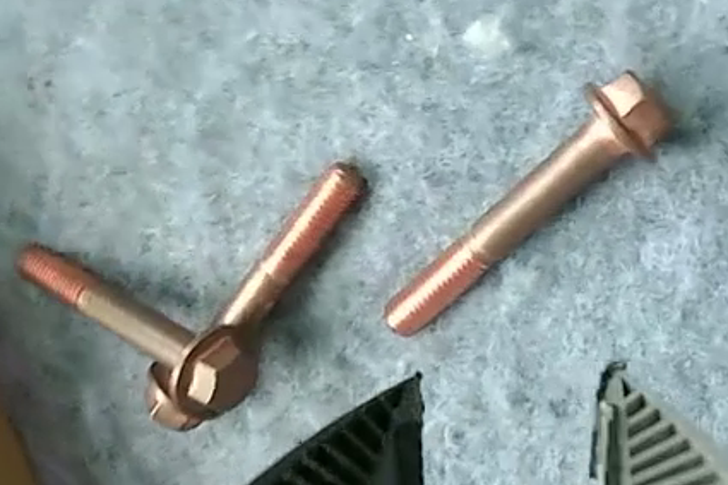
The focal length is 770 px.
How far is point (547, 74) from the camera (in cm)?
16.4
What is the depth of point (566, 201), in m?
0.163
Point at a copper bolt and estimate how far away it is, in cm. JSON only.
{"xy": [631, 120], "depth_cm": 14.8}
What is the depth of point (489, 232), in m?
0.163
